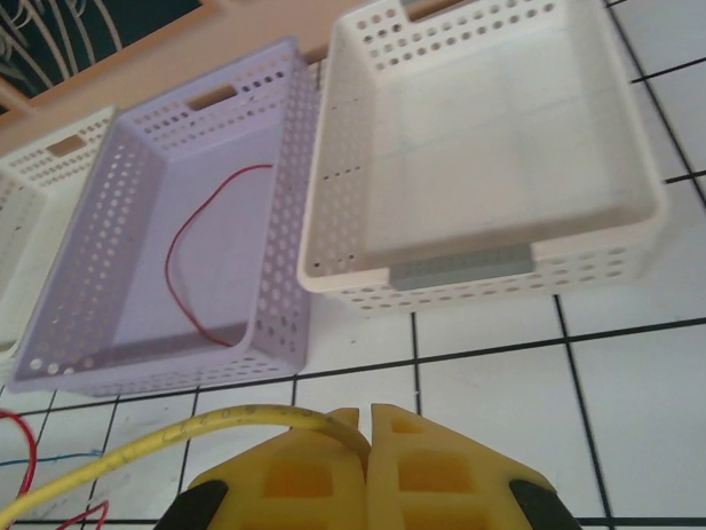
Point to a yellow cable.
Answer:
(254, 414)

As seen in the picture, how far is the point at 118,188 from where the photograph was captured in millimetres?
520

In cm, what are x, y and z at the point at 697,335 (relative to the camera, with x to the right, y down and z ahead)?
(19.7, 4.1, 25.4)

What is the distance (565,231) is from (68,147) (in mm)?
642

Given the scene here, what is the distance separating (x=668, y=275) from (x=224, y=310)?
348 mm

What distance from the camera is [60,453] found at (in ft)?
1.410

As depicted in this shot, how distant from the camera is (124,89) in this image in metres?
0.607

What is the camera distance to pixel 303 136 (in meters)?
0.423

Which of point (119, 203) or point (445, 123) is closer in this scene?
point (445, 123)

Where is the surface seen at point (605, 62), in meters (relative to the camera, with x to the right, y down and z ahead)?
(0.161, -0.129, 0.285)

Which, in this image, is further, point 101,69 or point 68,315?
point 101,69

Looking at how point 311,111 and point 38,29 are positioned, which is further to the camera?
point 38,29

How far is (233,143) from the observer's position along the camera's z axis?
1.793 feet

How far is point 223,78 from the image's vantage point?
489 millimetres

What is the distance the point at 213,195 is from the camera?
511 millimetres

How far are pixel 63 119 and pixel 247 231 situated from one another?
0.408 meters

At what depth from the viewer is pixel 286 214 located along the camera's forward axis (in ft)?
1.190

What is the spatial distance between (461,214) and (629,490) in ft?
0.690
